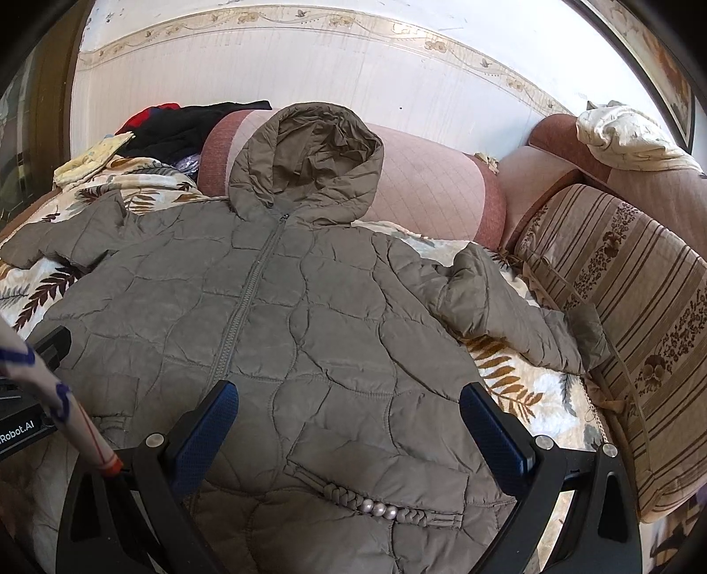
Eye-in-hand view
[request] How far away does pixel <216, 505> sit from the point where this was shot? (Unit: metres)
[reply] 0.123 metres
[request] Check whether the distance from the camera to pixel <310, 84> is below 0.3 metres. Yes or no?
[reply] no
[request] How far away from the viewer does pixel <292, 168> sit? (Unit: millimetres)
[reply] 481 millimetres
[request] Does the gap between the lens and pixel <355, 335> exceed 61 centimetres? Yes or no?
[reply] no
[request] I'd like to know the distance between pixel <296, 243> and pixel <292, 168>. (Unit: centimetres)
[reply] 20.3 centimetres
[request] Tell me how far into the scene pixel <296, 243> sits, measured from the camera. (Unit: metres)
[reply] 0.390 metres
